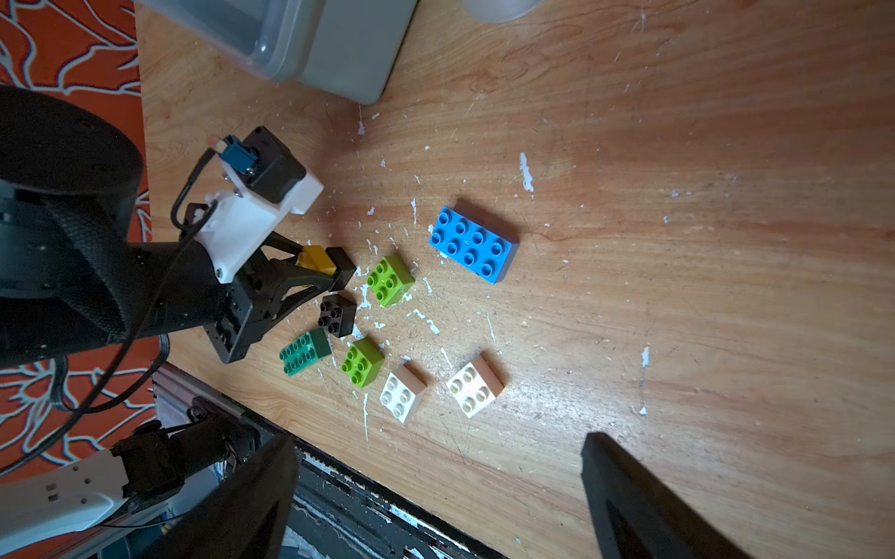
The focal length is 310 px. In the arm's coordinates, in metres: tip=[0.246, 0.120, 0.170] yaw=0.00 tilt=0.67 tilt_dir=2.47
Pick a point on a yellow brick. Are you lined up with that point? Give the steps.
Yellow brick: at (314, 257)
Where the gripper would land, going straight down: (553, 334)
Error right in the picture ≈ -0.223 m
Error up in the picture ≈ 0.050 m
Picture right, in the arm's axes = (cos(yaw), sin(yaw)) = (cos(0.00), sin(0.00)) = (1.000, 0.000)
Picture up, in the arm's axes = (-sin(yaw), cos(yaw)) = (0.000, 1.000)
Move = error right × picture right + error up × picture up = -0.223 × (1.000, 0.000) + 0.050 × (0.000, 1.000) = (-0.223, 0.050) m
Target = tip + move = (0.246, 0.120) + (-0.223, 0.050) = (0.023, 0.170) m
Distance to move = √((-0.223)² + 0.050²) = 0.229 m
Lined up (within 0.02 m)? 0.229 ≥ 0.02, so no
